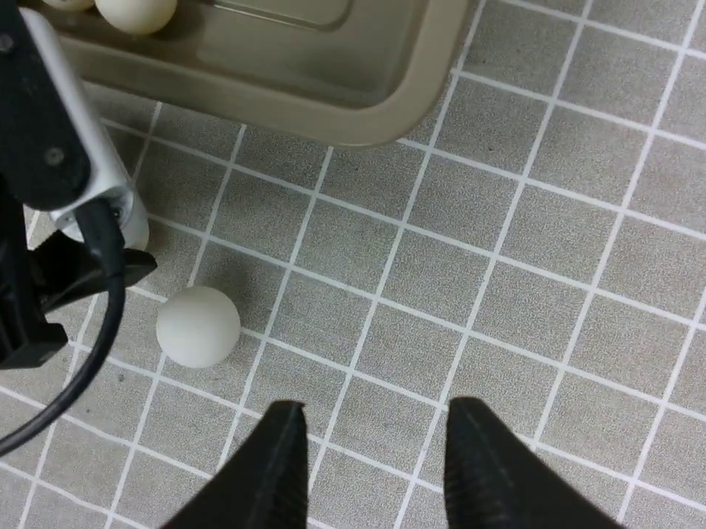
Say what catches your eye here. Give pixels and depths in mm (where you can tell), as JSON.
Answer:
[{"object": "ball", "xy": [198, 325], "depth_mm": 328}, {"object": "box", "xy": [344, 110]}]

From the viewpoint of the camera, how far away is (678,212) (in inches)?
12.57

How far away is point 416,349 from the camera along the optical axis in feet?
1.113

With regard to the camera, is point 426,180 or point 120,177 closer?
point 120,177

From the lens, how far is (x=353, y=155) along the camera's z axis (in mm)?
347

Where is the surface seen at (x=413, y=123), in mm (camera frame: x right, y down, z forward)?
(23, -53, 250)

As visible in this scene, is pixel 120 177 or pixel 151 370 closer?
pixel 120 177

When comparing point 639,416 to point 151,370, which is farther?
point 151,370

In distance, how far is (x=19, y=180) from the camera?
0.220 metres

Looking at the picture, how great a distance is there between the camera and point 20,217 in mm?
263

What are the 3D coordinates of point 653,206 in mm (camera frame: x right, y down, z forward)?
(143, -28, 321)

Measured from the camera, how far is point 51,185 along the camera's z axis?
22.1 centimetres

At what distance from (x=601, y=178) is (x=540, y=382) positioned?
0.340 feet

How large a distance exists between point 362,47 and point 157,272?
0.531ft

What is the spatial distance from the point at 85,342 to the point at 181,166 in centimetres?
11.2

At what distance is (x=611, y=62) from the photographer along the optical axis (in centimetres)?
32.6

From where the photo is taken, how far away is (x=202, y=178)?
360mm

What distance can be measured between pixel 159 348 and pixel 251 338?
2.09 inches
